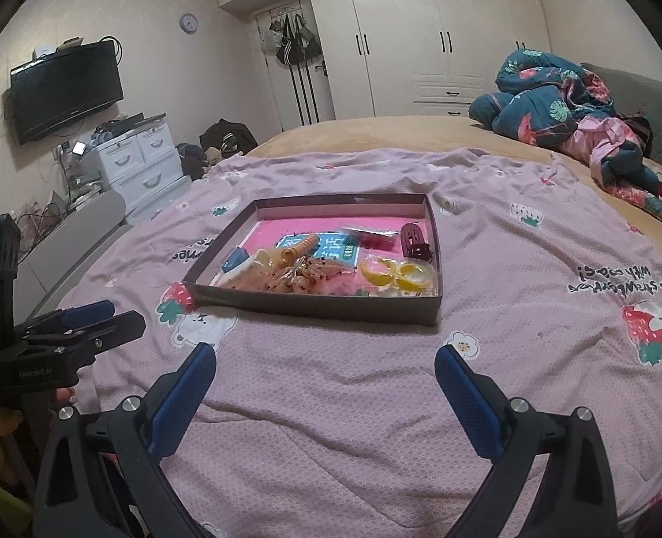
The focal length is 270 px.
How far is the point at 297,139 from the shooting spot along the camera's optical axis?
1163 mm

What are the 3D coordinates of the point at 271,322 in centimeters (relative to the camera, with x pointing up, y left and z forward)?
(-5.6, 6.3, 27.8)

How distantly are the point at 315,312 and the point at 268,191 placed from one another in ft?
1.159

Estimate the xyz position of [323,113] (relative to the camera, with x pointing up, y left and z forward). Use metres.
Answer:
(1.900, 0.089, 2.930)

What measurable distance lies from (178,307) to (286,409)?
0.218m

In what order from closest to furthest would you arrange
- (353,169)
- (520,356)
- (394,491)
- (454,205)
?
1. (394,491)
2. (520,356)
3. (454,205)
4. (353,169)

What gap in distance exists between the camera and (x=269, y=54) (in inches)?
97.80

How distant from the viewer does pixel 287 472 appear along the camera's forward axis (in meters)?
0.152

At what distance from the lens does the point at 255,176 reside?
2.257 feet

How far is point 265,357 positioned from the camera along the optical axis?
0.239 meters

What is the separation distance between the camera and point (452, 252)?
324 millimetres

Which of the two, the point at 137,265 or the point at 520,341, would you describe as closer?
the point at 520,341

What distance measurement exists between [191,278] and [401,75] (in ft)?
8.651

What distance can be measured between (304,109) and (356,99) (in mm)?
937

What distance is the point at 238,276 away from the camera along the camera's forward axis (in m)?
0.299

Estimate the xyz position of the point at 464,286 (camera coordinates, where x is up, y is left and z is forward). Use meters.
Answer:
(-0.019, -0.149, 0.276)

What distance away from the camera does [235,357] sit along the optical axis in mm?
244

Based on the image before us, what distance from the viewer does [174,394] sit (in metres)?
0.070

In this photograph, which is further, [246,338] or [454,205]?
[454,205]

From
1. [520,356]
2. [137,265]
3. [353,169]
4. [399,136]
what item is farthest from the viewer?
[399,136]

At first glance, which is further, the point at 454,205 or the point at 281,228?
the point at 281,228

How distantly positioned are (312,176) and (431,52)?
236.5cm

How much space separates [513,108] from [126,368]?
1442 millimetres
